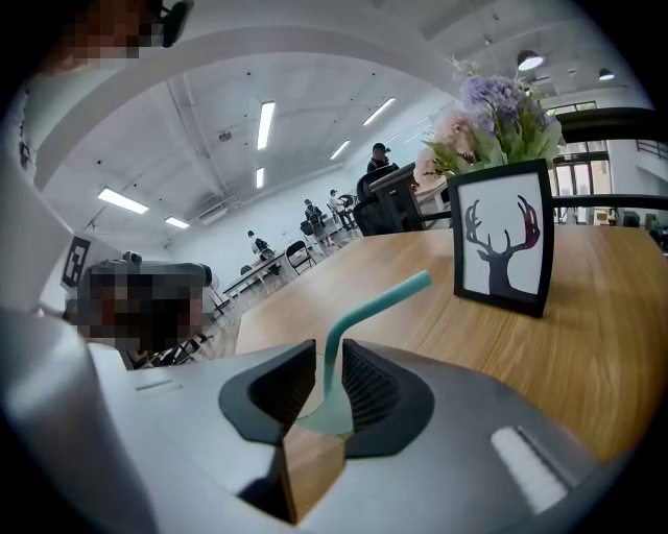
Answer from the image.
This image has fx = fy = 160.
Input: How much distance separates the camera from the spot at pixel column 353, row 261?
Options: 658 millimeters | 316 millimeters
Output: 658 millimeters
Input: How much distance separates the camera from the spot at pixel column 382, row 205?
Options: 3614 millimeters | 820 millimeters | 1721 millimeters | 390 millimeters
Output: 820 millimeters
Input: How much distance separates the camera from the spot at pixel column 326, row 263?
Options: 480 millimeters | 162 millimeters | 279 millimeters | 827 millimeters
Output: 827 millimeters
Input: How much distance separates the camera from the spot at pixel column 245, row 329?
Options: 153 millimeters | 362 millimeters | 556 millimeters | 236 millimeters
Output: 556 millimeters
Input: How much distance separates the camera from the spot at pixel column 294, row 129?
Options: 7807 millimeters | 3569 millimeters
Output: 3569 millimeters
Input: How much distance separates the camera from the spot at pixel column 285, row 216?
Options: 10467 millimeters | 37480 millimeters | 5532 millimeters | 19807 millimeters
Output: 5532 millimeters
